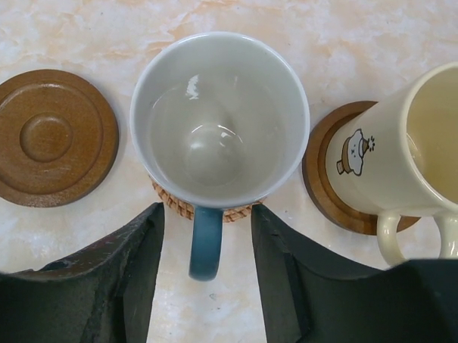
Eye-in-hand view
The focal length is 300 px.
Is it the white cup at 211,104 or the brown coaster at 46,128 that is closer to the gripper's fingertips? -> The white cup.
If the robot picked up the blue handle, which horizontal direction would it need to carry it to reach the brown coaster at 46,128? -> Left.
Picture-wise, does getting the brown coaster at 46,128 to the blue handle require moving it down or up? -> Down.
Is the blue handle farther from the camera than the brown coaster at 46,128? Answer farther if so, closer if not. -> Closer.
